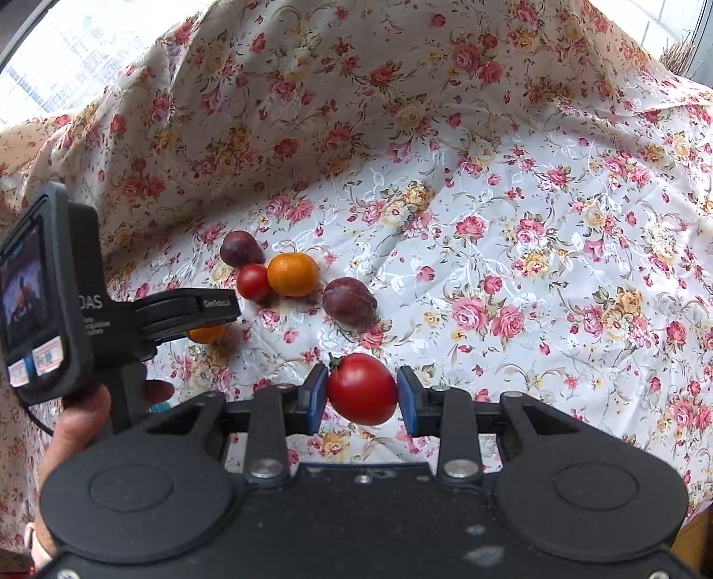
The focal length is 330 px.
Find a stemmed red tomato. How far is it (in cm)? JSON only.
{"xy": [362, 388], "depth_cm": 12.4}
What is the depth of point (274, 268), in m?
0.271
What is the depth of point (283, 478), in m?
0.053
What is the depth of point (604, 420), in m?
0.203
